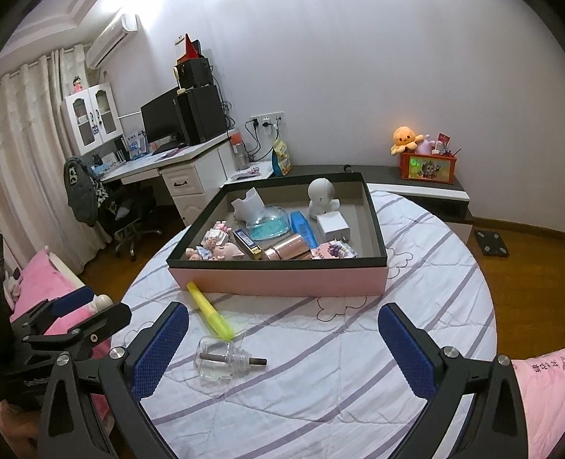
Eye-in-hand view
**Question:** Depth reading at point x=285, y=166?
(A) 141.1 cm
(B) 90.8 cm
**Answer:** A

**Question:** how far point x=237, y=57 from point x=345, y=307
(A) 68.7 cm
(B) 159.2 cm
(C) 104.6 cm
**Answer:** B

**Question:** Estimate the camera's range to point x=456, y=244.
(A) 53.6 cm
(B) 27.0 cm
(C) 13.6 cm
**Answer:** B

